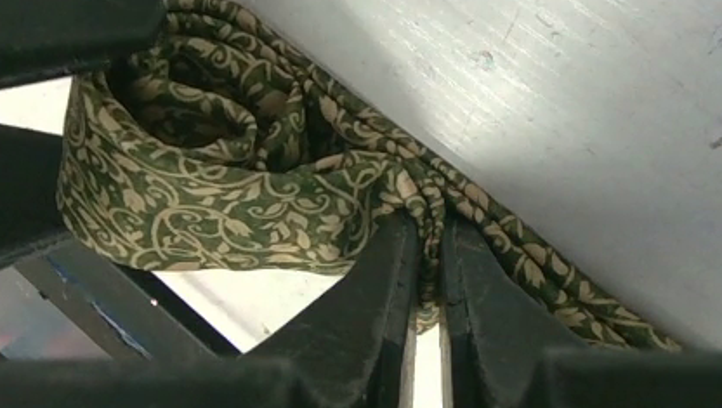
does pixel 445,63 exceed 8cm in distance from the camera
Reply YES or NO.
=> YES
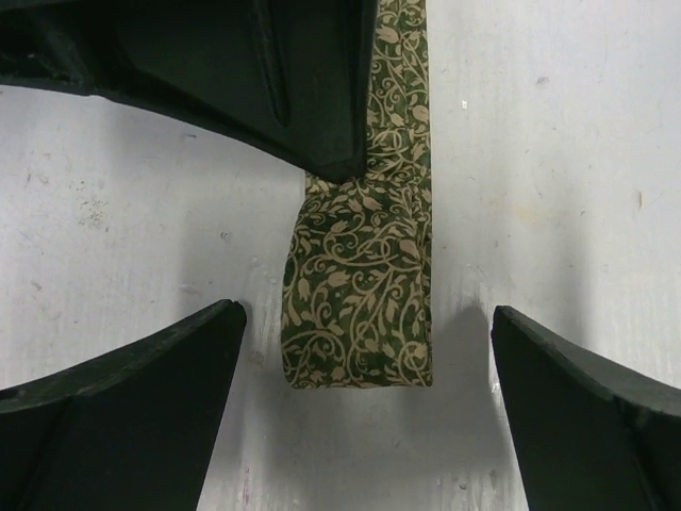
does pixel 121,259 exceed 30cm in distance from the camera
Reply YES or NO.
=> NO
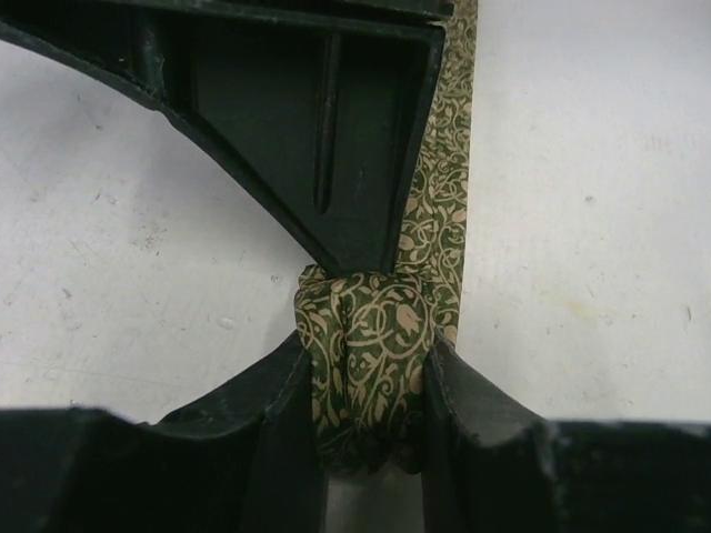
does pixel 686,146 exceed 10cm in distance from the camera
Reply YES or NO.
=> YES
